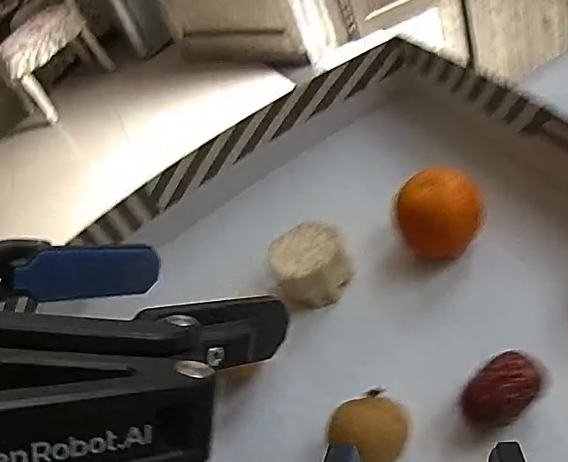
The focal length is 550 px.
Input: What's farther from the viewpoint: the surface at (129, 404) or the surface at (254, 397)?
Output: surface at (254, 397)
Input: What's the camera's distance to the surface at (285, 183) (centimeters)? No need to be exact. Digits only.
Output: 27
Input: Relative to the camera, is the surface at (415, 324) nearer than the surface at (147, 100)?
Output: yep
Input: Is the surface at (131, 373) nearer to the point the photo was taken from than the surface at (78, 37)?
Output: yep
